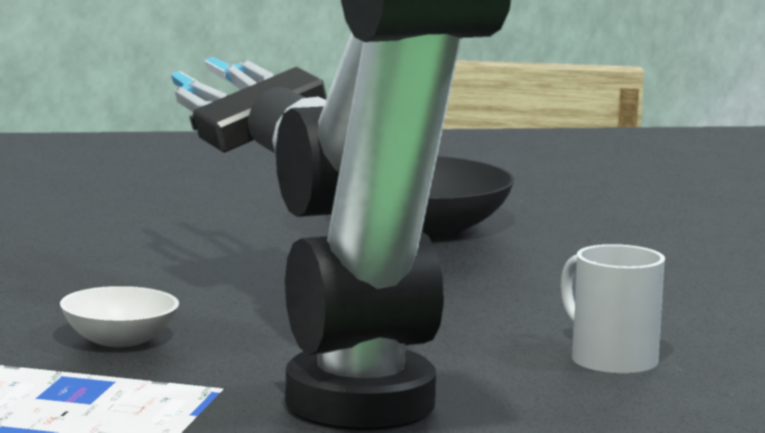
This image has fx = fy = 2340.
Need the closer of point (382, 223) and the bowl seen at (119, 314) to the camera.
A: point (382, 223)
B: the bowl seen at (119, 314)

A

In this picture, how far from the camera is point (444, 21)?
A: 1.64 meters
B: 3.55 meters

A

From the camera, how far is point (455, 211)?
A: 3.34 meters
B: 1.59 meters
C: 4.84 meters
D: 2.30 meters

D

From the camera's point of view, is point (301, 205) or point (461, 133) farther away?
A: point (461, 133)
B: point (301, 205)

A

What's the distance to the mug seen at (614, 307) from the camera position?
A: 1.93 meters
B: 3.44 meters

A

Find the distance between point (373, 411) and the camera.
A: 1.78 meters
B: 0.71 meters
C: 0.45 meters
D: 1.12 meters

A

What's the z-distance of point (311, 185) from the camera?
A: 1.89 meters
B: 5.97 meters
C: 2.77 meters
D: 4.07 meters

A

